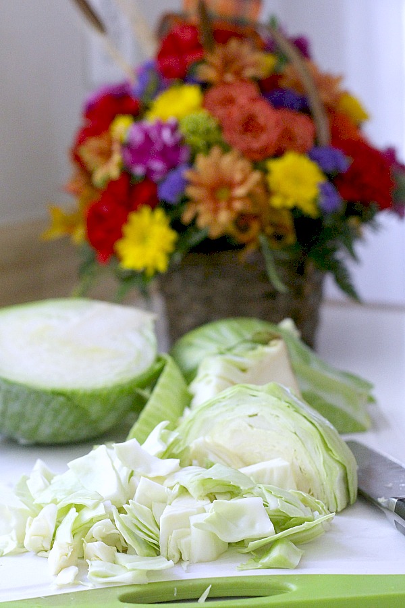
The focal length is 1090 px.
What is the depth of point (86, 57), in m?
1.358
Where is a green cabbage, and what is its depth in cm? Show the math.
Pixel: (302, 360)
Edge pixels: (193, 330), (367, 402)
Size in the image = √((367 − 193)² + (402 − 330)²) = 188 px
Actual size ≈ 16.4 cm
Distance from the camera = focal length × actual size / size in the image = 1090 × 16.4 / 188 = 95.1 cm
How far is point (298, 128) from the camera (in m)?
1.071
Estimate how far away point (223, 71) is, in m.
1.102
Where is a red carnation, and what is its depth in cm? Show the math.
Pixel: (116, 212)
Edge pixels: (92, 246), (145, 179)
Size in the image = √((145 − 92)² + (246 − 179)²) = 85 px
Actual size ≈ 8.6 cm
Distance from the camera = focal length × actual size / size in the image = 1090 × 8.6 / 85 = 110.3 cm
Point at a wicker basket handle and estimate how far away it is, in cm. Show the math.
Pixel: (306, 84)
Edge pixels: (269, 26), (329, 143)
Size in the image = √((329 − 269)² + (143 − 26)²) = 131 px
Actual size ≈ 13.2 cm
Distance from the camera = focal length × actual size / size in the image = 1090 × 13.2 / 131 = 109.8 cm
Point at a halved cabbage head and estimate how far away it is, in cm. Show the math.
Pixel: (268, 439)
Edge pixels: (187, 413), (355, 467)
Size in the image = √((355 − 187)² + (467 − 413)²) = 176 px
Actual size ≈ 12.6 cm
Distance from the camera = focal length × actual size / size in the image = 1090 × 12.6 / 176 = 78.0 cm
